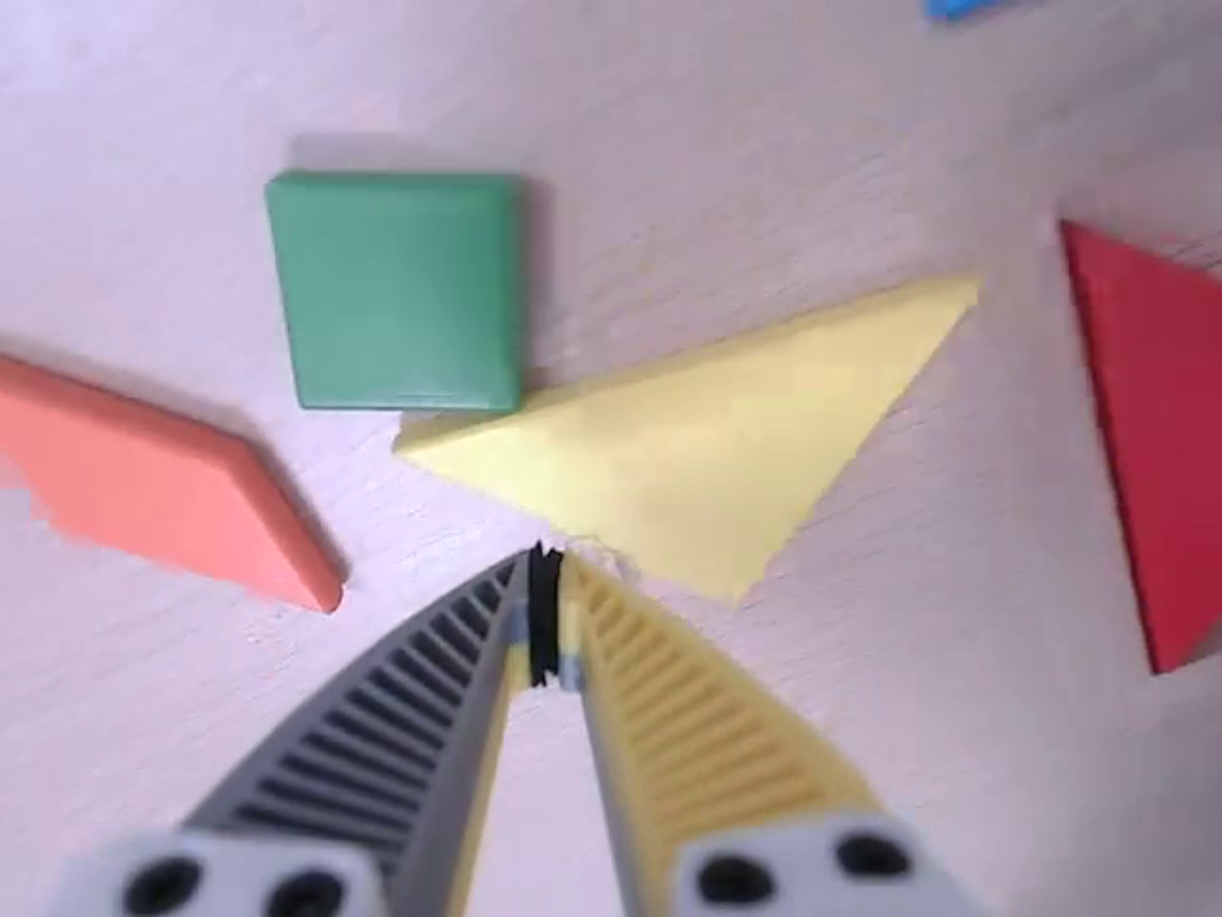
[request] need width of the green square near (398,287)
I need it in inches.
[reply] Looks like 1.4 in.
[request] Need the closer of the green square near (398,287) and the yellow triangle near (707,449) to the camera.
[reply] The green square is the nearer one.
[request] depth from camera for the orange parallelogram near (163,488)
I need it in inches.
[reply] The orange parallelogram near (163,488) sits about 5.5 in away.
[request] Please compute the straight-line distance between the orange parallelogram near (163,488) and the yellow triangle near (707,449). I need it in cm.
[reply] I get 8.8 cm.
